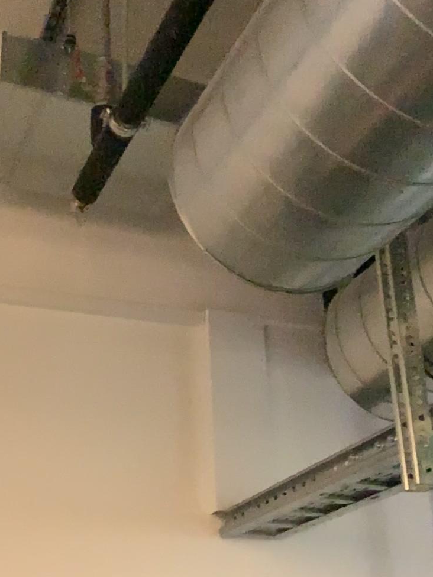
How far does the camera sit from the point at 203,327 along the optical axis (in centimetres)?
288

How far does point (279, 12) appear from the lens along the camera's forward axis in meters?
1.29

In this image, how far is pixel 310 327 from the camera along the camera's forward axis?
3046mm

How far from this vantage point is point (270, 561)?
2.67 m

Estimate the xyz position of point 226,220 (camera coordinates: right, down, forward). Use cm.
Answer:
(2, -11, 148)

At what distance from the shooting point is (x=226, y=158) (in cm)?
144

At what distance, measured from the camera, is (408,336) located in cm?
205

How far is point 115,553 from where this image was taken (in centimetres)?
251

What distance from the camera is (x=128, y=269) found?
288cm

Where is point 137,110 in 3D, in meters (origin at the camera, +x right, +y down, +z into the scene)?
(-0.15, -0.33, 1.77)

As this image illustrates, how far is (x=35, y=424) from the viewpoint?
8.43 feet

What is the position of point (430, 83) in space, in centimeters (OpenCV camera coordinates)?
(25, -24, 114)
